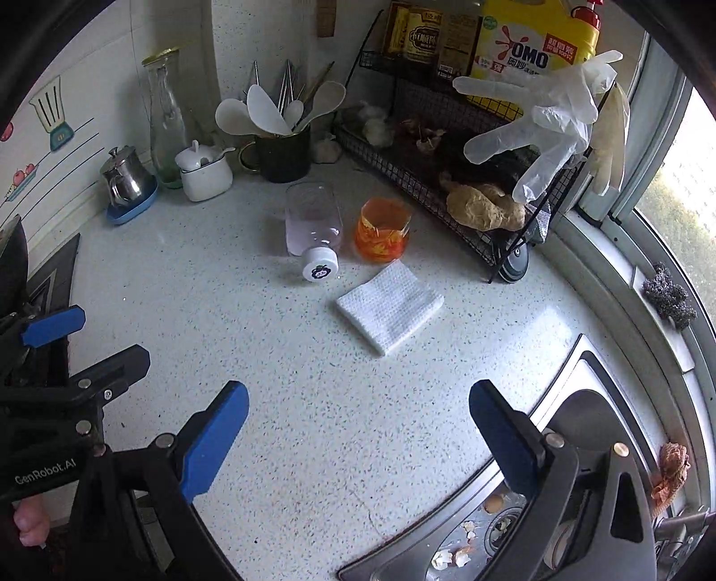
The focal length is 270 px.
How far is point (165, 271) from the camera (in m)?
0.293
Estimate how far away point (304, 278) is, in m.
0.301
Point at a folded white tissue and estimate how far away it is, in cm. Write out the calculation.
Position in the image: (389, 309)
Edges: (369, 280), (416, 331)
Size in pixels = √((416 - 369)² + (331 - 280)²) = 69 px
Real size ≈ 7.6 cm
Depth = focal length × real size / size in pixels = 270 × 7.6 / 69 = 29.7 cm
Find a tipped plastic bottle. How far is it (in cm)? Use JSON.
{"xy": [314, 228], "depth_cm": 30.6}
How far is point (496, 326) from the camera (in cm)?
28.8
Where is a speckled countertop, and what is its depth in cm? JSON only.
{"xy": [314, 424], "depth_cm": 22.1}
